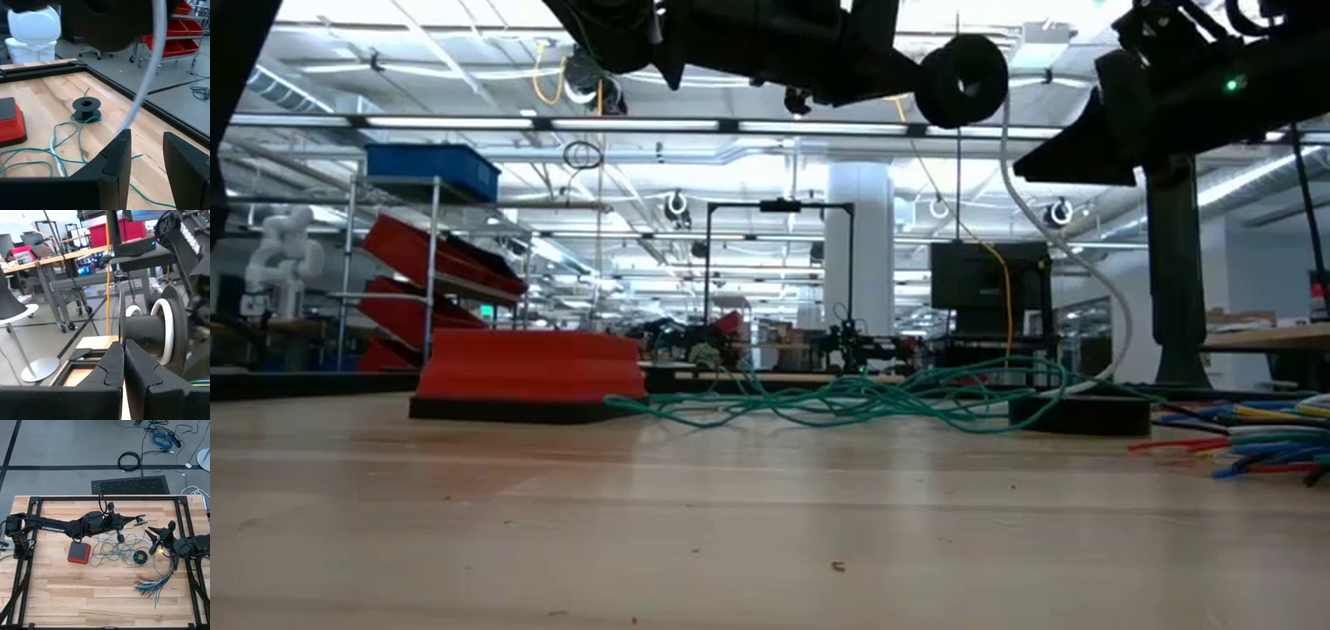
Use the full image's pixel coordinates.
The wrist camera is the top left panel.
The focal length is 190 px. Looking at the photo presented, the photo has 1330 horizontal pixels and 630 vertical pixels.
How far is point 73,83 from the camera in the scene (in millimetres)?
666

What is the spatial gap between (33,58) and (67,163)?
1.773m

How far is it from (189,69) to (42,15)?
2765 mm

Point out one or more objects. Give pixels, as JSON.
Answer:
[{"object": "white cord", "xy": [147, 75]}]

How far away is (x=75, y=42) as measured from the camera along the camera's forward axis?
4.646 meters

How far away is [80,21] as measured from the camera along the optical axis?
10.8cm

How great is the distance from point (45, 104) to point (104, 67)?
2737 millimetres

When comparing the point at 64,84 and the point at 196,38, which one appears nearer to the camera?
the point at 64,84

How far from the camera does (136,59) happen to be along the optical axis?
3584 millimetres

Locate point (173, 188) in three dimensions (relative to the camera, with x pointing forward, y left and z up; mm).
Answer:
(82, -31, -38)

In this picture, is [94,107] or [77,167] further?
[94,107]

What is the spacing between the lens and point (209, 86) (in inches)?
107.92

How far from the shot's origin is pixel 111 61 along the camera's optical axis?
354.7cm

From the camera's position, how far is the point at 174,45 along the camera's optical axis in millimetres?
3148

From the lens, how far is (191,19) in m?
3.104

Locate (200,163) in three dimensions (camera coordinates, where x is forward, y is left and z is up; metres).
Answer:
(0.064, -0.034, -0.021)

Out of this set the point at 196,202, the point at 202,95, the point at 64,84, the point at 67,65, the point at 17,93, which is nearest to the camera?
the point at 196,202

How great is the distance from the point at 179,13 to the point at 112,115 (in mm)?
2984
